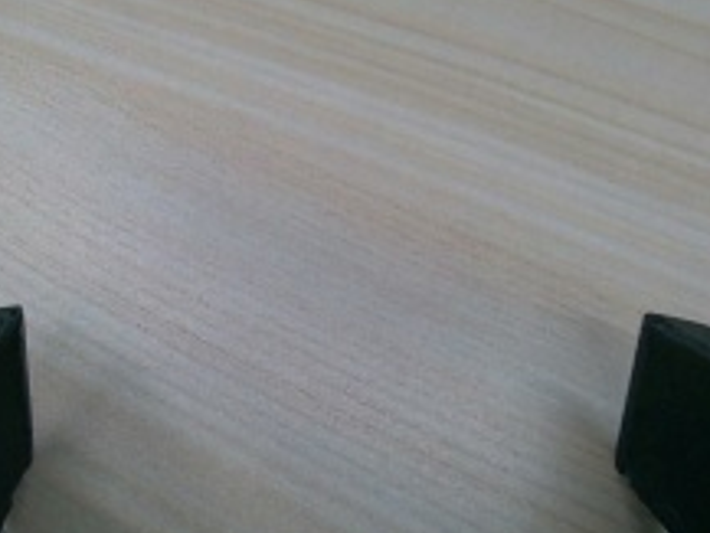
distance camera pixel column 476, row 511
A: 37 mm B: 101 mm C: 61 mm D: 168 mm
B
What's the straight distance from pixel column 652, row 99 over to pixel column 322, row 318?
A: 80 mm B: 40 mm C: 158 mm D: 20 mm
A
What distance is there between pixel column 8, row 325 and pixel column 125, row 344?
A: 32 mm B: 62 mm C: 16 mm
A
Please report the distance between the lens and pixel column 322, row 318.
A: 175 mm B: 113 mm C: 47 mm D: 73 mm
B
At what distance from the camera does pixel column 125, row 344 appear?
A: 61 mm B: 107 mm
B
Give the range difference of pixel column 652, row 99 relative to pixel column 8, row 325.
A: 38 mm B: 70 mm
B
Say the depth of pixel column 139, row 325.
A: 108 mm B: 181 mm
A
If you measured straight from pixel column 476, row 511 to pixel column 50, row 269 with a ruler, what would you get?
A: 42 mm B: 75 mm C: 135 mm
B
